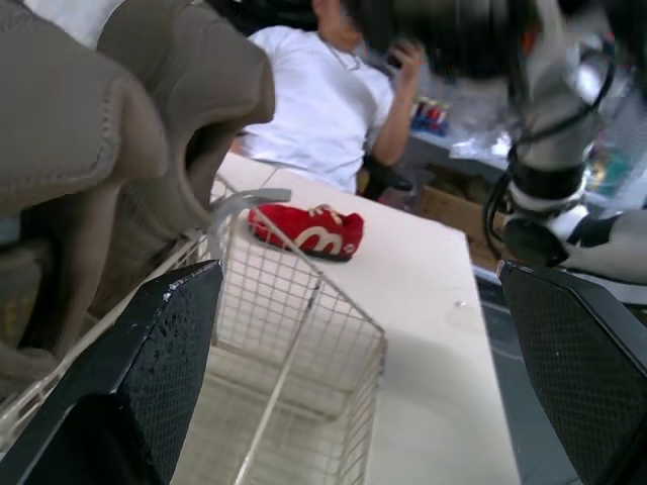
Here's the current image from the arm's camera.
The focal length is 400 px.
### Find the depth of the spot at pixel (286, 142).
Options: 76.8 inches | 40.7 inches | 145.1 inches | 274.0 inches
40.7 inches

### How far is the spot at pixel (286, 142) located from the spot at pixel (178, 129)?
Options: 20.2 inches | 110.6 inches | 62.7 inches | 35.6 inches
35.6 inches

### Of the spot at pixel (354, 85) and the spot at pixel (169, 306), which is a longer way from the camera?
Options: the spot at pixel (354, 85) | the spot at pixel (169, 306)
the spot at pixel (354, 85)

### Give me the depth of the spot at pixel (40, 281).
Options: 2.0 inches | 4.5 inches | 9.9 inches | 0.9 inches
4.5 inches

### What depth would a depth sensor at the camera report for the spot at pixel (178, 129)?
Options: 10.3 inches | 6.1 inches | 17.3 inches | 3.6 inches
6.1 inches

